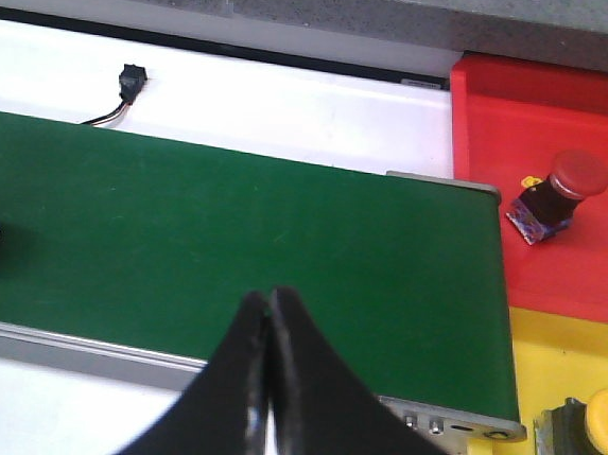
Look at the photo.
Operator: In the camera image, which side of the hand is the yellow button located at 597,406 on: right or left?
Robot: right
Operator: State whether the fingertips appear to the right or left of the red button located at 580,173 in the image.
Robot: left
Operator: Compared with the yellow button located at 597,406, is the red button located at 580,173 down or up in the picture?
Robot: up
